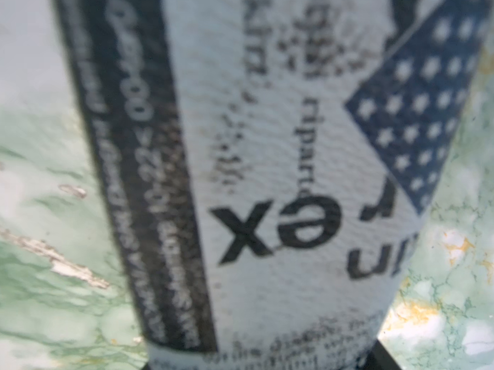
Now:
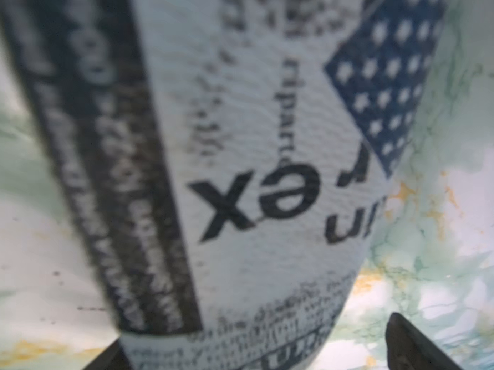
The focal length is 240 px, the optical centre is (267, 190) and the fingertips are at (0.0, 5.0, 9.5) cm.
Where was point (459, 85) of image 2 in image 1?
out of view
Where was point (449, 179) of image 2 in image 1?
out of view
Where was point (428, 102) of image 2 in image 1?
[492, 184]
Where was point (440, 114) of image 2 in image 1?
out of view
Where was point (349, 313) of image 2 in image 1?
[406, 341]
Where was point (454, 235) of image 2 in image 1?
out of view
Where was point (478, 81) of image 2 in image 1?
out of view
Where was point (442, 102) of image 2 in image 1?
out of view
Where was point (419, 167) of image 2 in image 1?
[479, 227]
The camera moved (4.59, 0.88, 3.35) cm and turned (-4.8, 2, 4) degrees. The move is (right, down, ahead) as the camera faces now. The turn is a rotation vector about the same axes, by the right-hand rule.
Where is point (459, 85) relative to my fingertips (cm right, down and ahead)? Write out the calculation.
Match in image 1: out of view, so can't triangulate
Estimated depth ≈ 8.0 cm
Right of the camera ≈ 6.4 cm
Down from the camera ≈ -3.3 cm
From the fingertips = (right, down, depth) − fingertips = (6.4, -3.3, 8.0) − (0.0, 5.0, 9.5) = (6.4, -8.3, -1.5) cm
Is that point where the fingertips would close? no
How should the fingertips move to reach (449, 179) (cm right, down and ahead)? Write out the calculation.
Match in image 1: out of view, so can't triangulate
Estimated depth ≈ 10.3 cm
Right of the camera = (x − centre x) × depth ÷ focal length = (449 − 267) × 10.3 ÷ 240 = 7.8 cm
Down from the camera = (y − centre y) × depth ÷ focal length = (179 − 190) × 10.3 ÷ 240 = -0.5 cm
From the fingertips = (right, down, depth) − fingertips = (7.8, -0.5, 10.3) − (0.0, 5.0, 9.5) = (7.8, -5.5, 0.8) cm
Is that point where the fingertips would close? no
